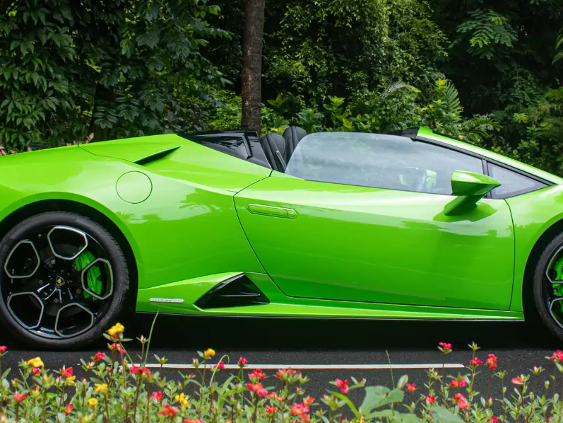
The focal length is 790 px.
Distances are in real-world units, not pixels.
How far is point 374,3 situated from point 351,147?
1290 centimetres

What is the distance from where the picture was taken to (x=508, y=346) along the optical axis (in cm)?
426

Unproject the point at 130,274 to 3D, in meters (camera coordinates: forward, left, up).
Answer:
(4.09, 0.77, -0.32)

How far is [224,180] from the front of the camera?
4179mm

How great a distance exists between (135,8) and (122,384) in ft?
21.2

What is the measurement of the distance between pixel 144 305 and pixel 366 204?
124 cm

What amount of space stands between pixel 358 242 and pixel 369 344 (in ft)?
2.31

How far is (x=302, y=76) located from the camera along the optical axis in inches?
658

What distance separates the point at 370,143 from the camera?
435 cm

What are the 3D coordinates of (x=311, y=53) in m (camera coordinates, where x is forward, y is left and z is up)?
(16.60, -0.63, 3.32)

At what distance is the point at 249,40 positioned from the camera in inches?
369

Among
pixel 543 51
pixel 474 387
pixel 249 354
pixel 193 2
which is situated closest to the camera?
pixel 474 387

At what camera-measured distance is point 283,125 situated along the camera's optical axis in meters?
10.4

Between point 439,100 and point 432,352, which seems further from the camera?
point 439,100

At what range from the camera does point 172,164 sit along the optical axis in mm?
4300

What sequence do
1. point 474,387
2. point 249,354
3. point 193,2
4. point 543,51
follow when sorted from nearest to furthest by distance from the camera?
1. point 474,387
2. point 249,354
3. point 193,2
4. point 543,51

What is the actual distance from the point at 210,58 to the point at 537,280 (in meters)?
15.0

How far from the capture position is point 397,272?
4.01 meters

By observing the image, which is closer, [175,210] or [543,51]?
[175,210]

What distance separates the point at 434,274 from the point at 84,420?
257cm

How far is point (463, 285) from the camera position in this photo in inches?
158

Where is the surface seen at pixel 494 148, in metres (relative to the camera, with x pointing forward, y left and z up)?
(9.63, -2.64, 0.78)

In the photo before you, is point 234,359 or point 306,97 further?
point 306,97
